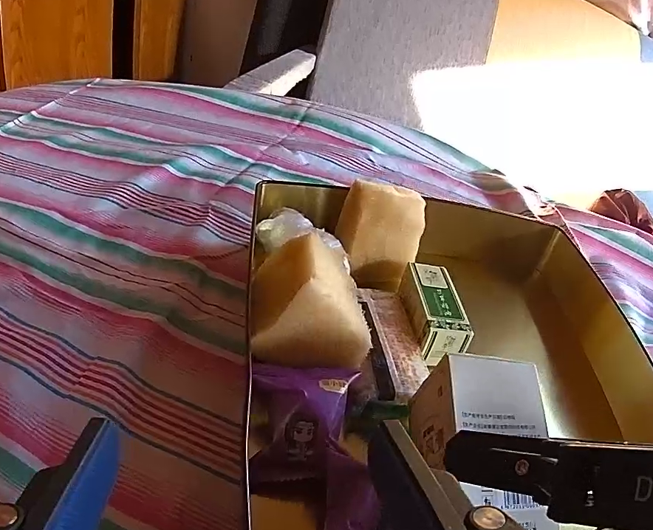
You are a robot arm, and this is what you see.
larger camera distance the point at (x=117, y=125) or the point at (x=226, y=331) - The point at (x=117, y=125).
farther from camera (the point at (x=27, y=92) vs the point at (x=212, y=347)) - The point at (x=27, y=92).
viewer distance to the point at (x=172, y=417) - 8 inches.
